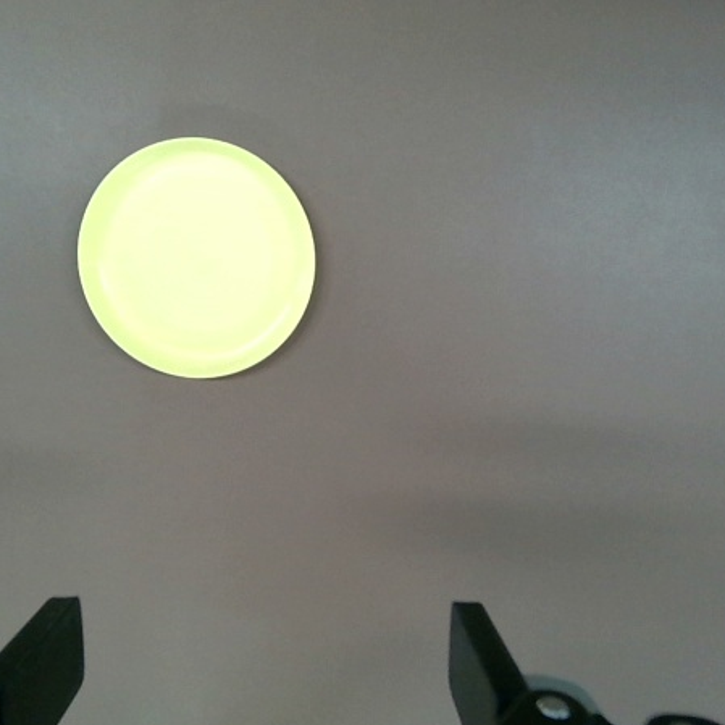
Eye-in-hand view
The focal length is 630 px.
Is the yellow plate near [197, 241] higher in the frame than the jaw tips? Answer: yes
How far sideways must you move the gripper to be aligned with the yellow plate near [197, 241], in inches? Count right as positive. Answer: -3
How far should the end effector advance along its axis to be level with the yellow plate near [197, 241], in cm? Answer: 35
